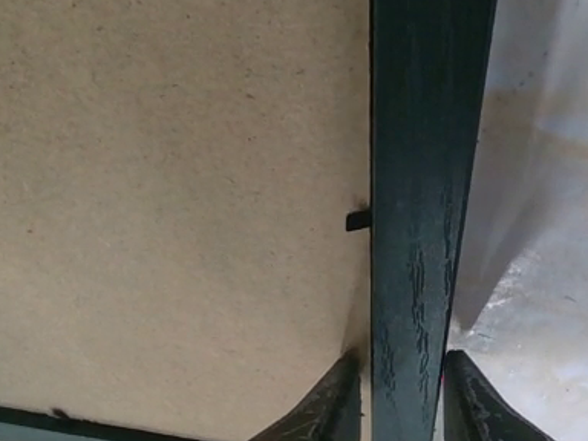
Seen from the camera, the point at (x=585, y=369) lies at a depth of 14 cm.
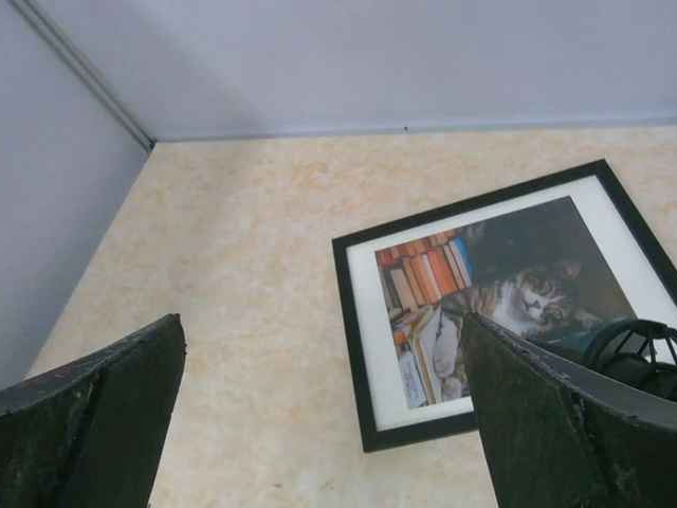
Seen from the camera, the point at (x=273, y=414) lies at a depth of 65 cm.
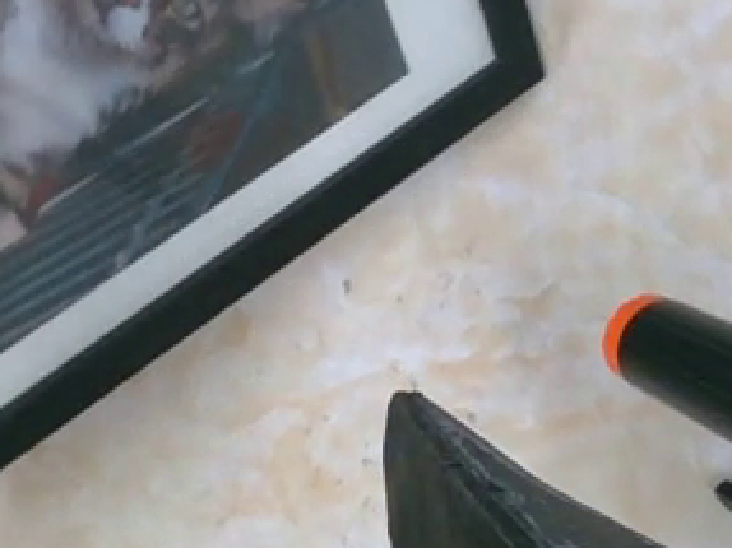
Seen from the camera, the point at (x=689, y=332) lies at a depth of 38 cm.
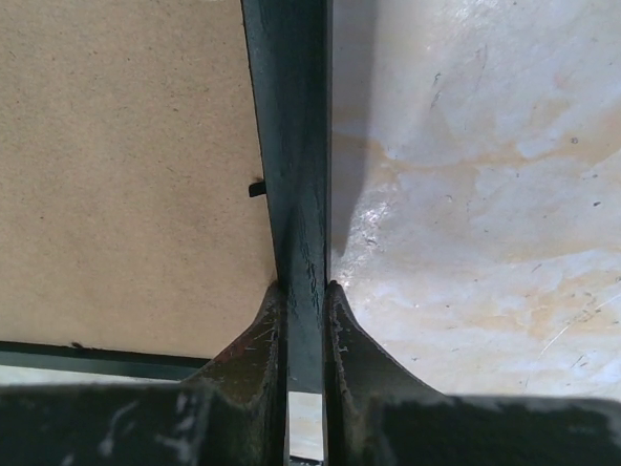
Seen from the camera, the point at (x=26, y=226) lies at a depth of 14 cm.
